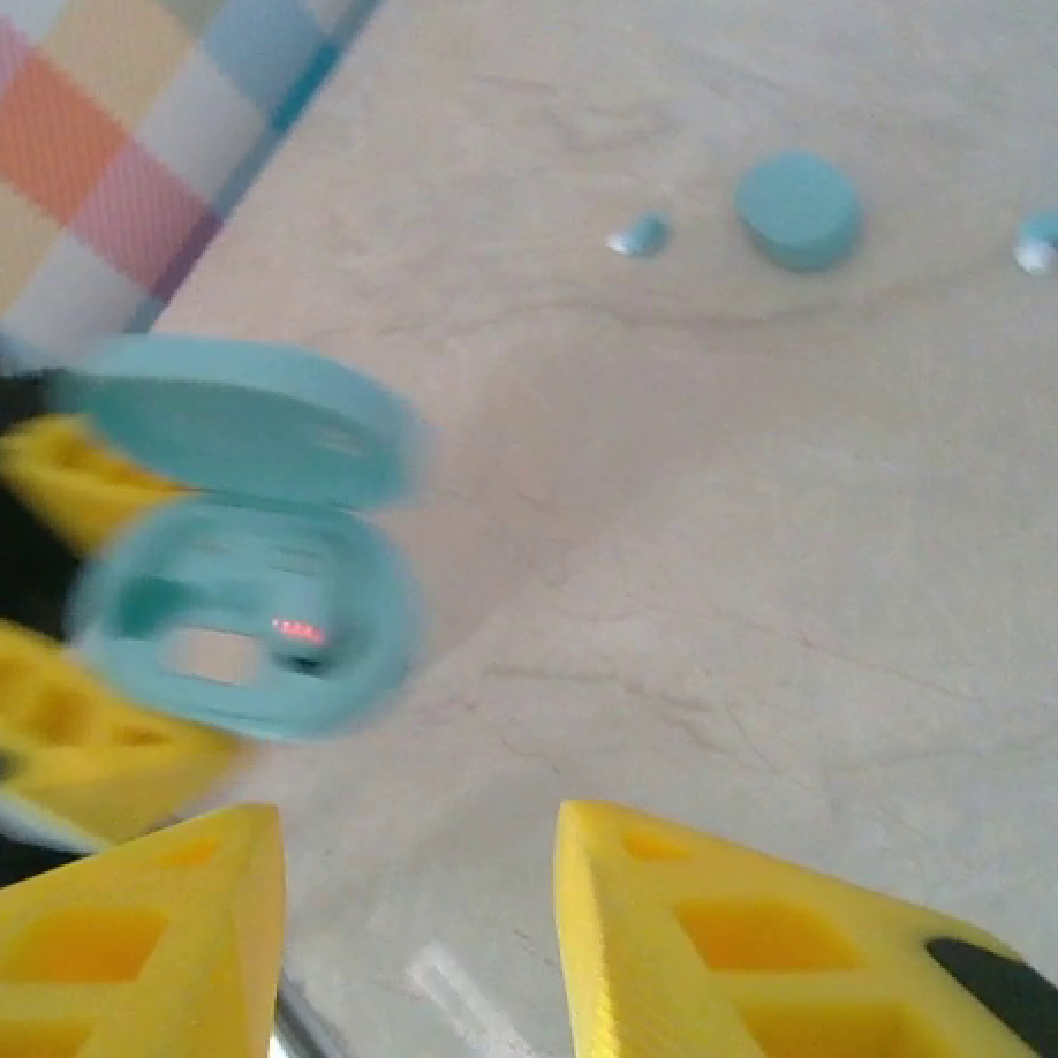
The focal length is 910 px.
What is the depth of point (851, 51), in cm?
44.6
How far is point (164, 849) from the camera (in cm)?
7.9
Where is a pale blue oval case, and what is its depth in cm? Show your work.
Pixel: (257, 614)
Opposite edges: (232, 728), (242, 341)
Apparent span = √((242 - 232)² + (728 - 341)²) = 387 px
Physical span ≈ 6.0 cm
Depth = focal length · physical span / apparent span = 910 · 6.0 / 387 = 14.1 cm
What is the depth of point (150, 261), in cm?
73.9
